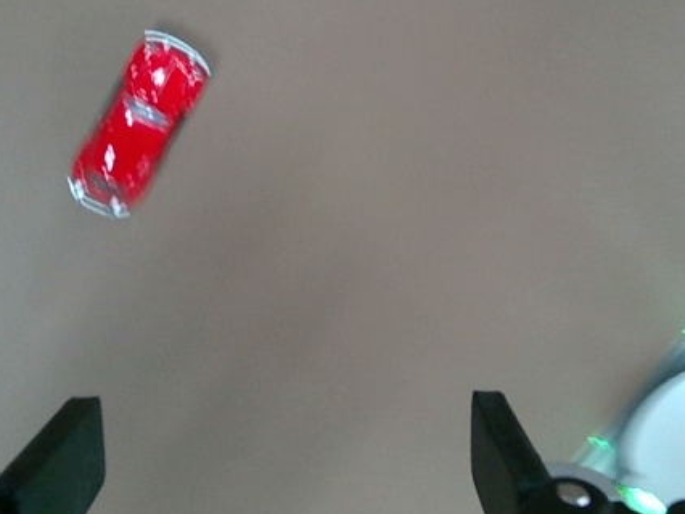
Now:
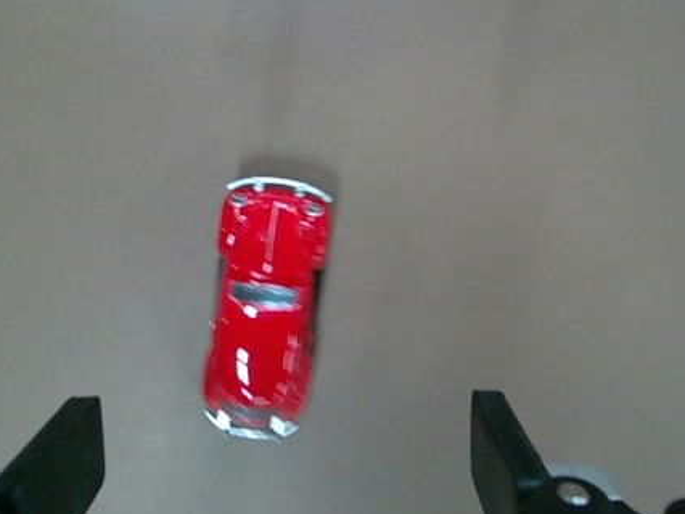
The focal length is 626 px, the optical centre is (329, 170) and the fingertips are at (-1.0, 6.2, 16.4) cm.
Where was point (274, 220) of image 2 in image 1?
[169, 69]
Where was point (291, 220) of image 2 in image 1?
[180, 74]
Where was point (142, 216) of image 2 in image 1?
[72, 30]
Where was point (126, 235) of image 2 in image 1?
[55, 39]
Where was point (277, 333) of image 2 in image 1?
[141, 144]
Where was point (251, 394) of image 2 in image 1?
[108, 176]
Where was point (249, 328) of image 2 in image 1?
[123, 133]
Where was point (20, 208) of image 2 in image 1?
out of view
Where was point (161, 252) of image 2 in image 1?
[76, 61]
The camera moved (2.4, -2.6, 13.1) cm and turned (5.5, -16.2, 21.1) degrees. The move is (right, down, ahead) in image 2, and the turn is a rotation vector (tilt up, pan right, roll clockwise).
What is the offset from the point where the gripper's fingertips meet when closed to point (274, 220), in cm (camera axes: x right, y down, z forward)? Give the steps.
Match in image 1: (169, 69)
Lens distortion: small
Without the rotation = (169, 69) rotated by (-5.5, 16.2, -21.1) degrees = (333, 161)
Shift in x = 333 - 274 = 59 px
Pixels from centre = 333 - 329 = 4 px
Depth = (focal length * move right - pixels from centre * move ahead) / shift = (626 * 2.4 - 4 * 13.1) / 59 = (1502.4 - 52.4) / 59 = 1450 / 59 = 24.6 cm
Right of the camera = (x - centre x) * depth / focal length = (274 - 329) * 24.6 / 626 = -2.2 cm
Down from the camera = (y - centre y) * depth / focal length = (220 - 170) * 24.6 / 626 = 2.0 cm
Offset = (right, down, depth) - fingertips = (-2.2, 2.0, 24.6) - (-1.0, 6.2, 16.4) = (-1.2, -4.2, 8.2) cm
Is that point where the fingertips would close? no
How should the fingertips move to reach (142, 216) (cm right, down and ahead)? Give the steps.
Match in image 1: (72, 30)
Lens distortion: small
Without the rotation = (72, 30) rotated by (-5.5, 16.2, -21.1) degrees = (241, 161)
Shift in x = 241 - 142 = 99 px
Pixels from centre = 241 - 329 = -88 px
Depth = (focal length * move right - pixels from centre * move ahead) / shift = (626 * 2.4 - (-88) * 13.1) / 99 = (1502.4 - (-1152.8)) / 99 = 2655.2 / 99 = 26.8 cm
Right of the camera = (x - centre x) * depth / focal length = (142 - 329) * 26.8 / 626 = -8.0 cm
Down from the camera = (y - centre y) * depth / focal length = (216 - 170) * 26.8 / 626 = 2.0 cm
Offset = (right, down, depth) - fingertips = (-8.0, 2.0, 26.8) - (-1.0, 6.2, 16.4) = (-7.0, -4.2, 10.4) cm
Is that point where the fingertips would close? no
